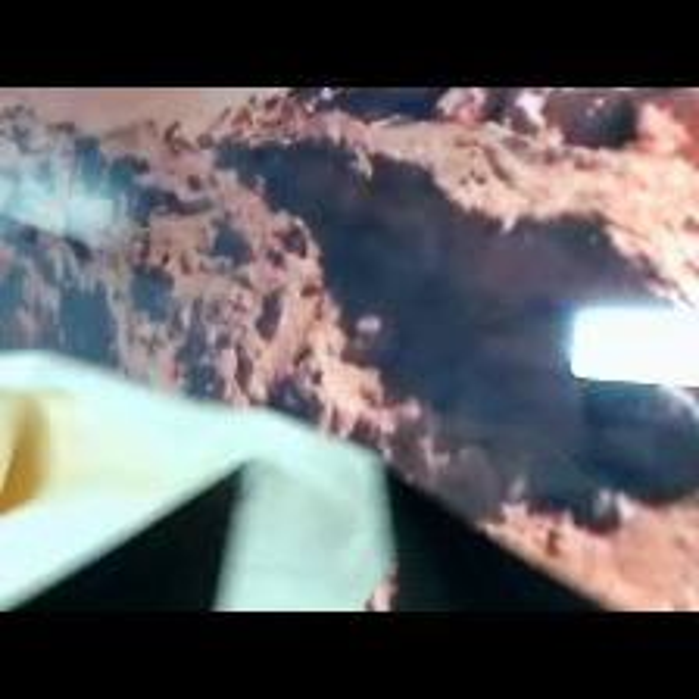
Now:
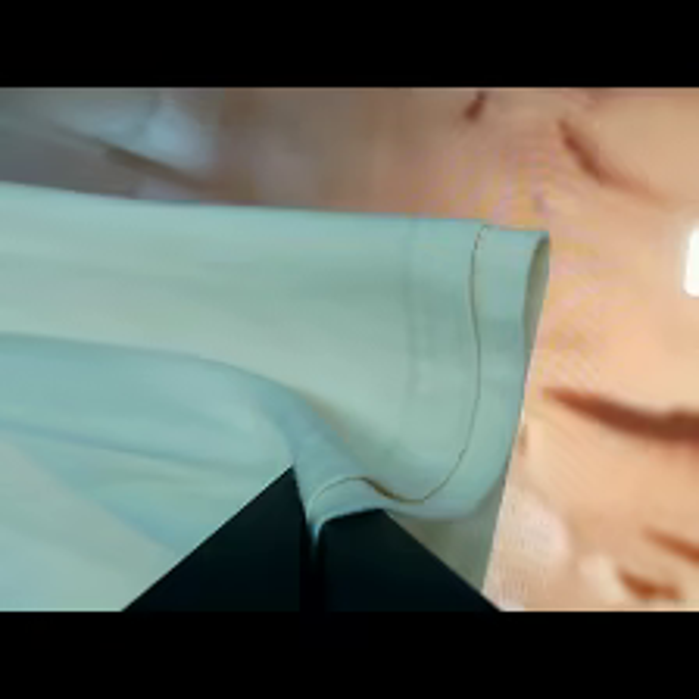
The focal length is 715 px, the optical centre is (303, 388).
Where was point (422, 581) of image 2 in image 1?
on the gripper
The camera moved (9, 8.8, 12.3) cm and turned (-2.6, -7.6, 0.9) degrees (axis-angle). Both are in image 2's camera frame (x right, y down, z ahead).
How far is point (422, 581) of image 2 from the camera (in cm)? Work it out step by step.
Match in image 1: it moves with the camera, so can't triangulate
Depth by eye ≈ 13.4 cm
